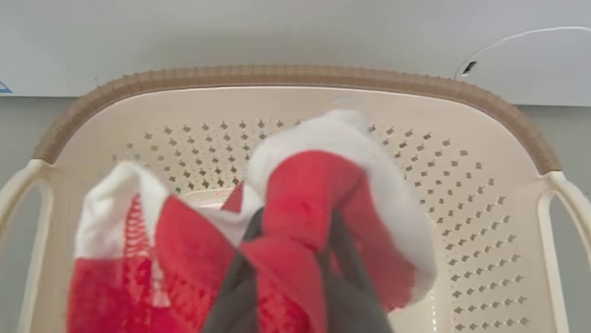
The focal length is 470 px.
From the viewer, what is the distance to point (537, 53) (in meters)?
0.340

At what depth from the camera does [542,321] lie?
25.5 cm

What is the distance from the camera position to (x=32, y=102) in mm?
442

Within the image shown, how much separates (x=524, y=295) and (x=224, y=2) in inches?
10.08

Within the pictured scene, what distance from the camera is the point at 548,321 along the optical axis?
0.250m

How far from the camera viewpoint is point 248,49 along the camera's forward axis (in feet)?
1.128

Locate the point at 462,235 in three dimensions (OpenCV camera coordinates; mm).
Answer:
(125, 52, 346)

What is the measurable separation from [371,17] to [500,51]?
0.348 feet

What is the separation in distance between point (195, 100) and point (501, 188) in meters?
0.204

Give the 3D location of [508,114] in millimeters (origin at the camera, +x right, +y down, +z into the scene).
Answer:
(125, -31, 275)

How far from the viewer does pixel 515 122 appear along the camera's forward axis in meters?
0.274

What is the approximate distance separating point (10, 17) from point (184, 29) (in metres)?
0.115

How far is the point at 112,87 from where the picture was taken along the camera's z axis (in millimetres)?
285

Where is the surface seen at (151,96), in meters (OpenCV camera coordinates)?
(-0.089, -0.044, 0.294)

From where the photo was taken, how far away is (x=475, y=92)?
280mm

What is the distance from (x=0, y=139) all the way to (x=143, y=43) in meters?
0.198

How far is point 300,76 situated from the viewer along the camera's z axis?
0.956ft
